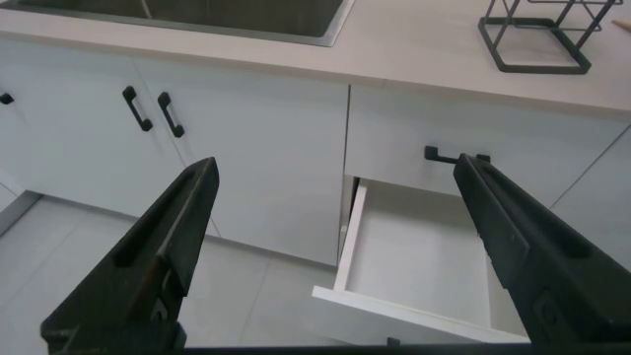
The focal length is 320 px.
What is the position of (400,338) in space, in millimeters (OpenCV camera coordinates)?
(145, 257, 526)

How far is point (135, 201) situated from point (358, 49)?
837 mm

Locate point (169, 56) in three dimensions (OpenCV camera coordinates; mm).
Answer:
(-230, -201, 518)

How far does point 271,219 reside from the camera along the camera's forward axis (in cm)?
87.4

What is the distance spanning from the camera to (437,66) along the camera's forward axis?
0.48m

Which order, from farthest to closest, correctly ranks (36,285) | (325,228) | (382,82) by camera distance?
(36,285)
(325,228)
(382,82)

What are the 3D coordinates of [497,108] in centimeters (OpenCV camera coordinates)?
(26.5, -10.4, 45.9)

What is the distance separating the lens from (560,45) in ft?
1.73

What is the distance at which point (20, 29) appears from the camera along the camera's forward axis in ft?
1.92

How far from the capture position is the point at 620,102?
1.415 ft

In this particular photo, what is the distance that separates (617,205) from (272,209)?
0.69 metres

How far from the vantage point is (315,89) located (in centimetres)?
51.3

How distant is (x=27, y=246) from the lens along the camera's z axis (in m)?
1.16

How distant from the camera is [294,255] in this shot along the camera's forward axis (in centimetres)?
101.8

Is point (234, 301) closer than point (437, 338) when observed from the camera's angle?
No

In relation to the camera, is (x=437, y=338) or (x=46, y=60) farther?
(x=46, y=60)

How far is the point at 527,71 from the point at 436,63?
0.13 meters

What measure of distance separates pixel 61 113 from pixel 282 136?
0.54 metres

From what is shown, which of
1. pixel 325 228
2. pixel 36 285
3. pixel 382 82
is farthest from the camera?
pixel 36 285

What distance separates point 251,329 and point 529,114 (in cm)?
90.4

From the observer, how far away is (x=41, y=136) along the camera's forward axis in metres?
0.84

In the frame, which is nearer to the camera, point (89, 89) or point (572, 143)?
point (572, 143)

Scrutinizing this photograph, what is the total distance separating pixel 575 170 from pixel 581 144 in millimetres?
59
